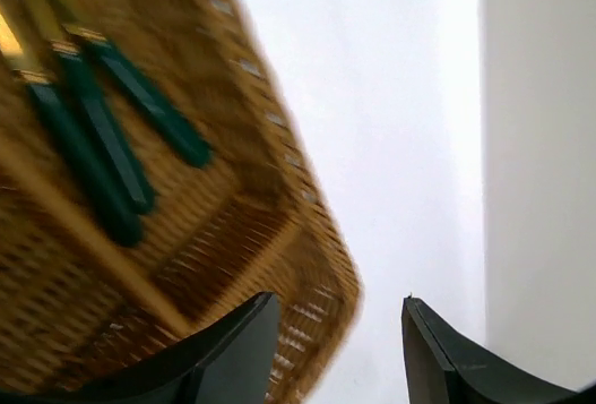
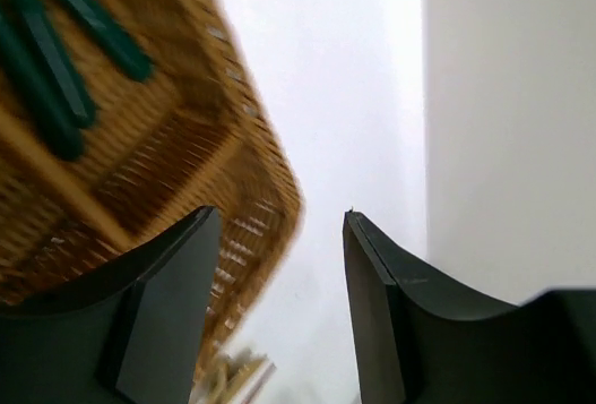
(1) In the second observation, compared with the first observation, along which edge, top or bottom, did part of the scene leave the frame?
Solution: top
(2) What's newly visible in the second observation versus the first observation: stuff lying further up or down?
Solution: down
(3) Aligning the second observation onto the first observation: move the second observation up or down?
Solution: down
